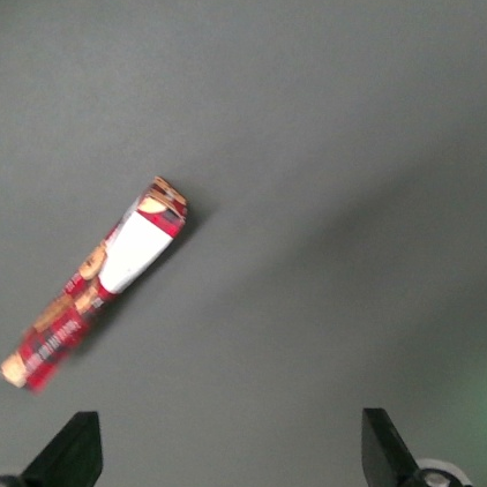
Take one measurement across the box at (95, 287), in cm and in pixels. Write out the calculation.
Physical span ≈ 25.8 cm
Endpoints: (13, 384), (178, 192)
Apparent span = √((178 − 13)² + (384 − 192)²) = 253 px
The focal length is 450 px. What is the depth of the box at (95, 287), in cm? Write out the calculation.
Depth = focal length × physical span / apparent span = 450 × 25.8 / 253 = 45.9 cm
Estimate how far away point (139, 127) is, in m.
0.444
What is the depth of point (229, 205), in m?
0.476
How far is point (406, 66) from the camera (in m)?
0.445
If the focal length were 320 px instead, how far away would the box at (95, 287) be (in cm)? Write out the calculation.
Depth = focal length × physical span / apparent span = 320 × 25.8 / 253 = 32.6 cm
